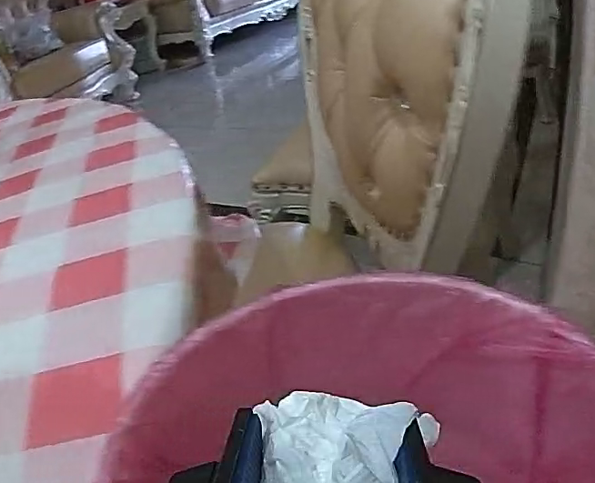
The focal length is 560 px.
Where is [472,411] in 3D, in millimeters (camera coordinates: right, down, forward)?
(103, 100, 309)

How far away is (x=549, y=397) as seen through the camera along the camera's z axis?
0.864ft

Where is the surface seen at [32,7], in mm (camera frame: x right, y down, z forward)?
(-1714, -1536, 3113)

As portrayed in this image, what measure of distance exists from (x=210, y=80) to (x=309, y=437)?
3.740m

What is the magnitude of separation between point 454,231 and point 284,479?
38.3 cm

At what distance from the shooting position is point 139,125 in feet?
2.041

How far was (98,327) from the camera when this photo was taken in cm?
32.0

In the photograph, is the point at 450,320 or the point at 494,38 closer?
the point at 450,320

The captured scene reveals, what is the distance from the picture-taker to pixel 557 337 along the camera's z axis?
0.247 metres

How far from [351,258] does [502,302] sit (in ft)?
1.938

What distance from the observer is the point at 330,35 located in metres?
0.645

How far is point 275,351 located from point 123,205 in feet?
0.726

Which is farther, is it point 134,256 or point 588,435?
point 134,256

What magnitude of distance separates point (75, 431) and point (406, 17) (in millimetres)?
415

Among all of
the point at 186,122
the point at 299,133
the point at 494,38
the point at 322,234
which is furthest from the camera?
the point at 186,122

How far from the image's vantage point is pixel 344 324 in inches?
12.11

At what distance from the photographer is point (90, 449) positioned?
9.51 inches

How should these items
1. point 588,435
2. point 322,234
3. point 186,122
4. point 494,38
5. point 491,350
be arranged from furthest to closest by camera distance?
point 186,122, point 322,234, point 494,38, point 491,350, point 588,435

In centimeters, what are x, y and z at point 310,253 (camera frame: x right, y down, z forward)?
(2.0, 1.7, 83.2)

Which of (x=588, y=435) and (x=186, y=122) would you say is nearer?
(x=588, y=435)

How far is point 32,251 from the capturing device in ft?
1.351

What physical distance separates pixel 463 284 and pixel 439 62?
235mm

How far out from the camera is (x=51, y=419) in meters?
0.260
